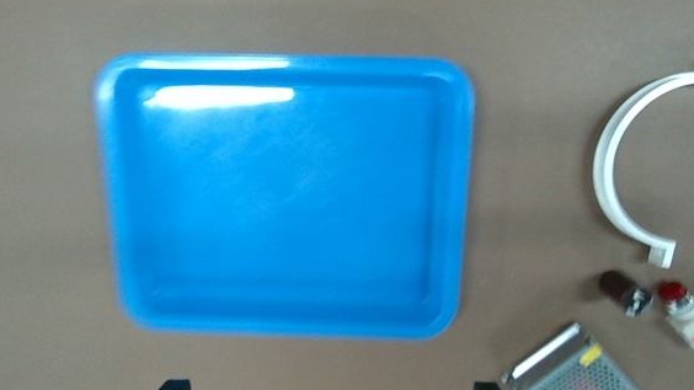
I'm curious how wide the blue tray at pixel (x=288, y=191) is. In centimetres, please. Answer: 33.6
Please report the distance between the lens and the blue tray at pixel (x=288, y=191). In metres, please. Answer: 0.468
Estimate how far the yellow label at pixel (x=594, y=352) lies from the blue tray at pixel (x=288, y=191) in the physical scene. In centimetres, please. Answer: 34.0
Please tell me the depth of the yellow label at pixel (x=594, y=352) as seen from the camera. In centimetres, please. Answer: 46.5
